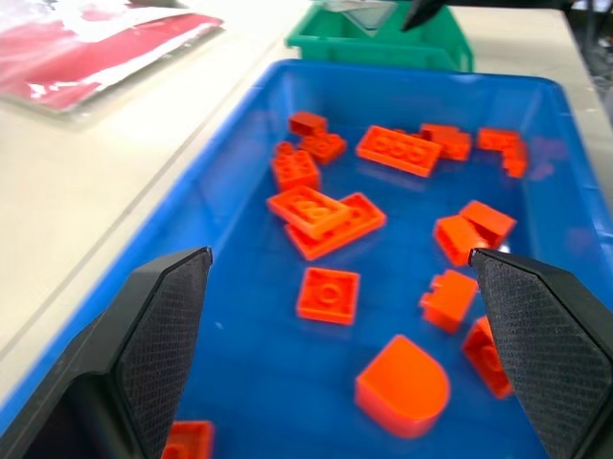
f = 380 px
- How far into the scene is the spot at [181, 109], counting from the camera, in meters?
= 0.406
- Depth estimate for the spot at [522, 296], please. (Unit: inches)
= 3.0
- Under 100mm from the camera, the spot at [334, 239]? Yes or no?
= No.
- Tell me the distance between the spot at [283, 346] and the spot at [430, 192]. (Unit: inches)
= 6.2
